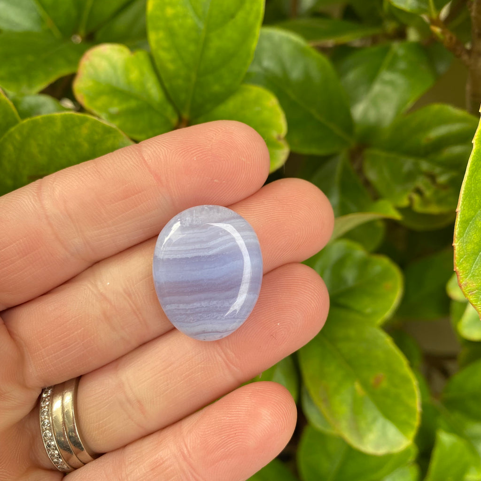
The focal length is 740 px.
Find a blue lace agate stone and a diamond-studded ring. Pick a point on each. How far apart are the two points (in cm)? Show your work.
Blue lace agate stone: pixel (207, 271), depth ≈ 16.2 cm
Diamond-studded ring: pixel (62, 427), depth ≈ 16.7 cm
Gap in the image plane ≈ 4.9 cm
Depth gap = 16.7 − 16.2 = 0.5 cm
Distance = √(gap in the image plane² + depth gap²) = √(4.9² + 0.5²) = 4.9 cm
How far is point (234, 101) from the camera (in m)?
0.173
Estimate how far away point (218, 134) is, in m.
0.165
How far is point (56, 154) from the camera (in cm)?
16.2
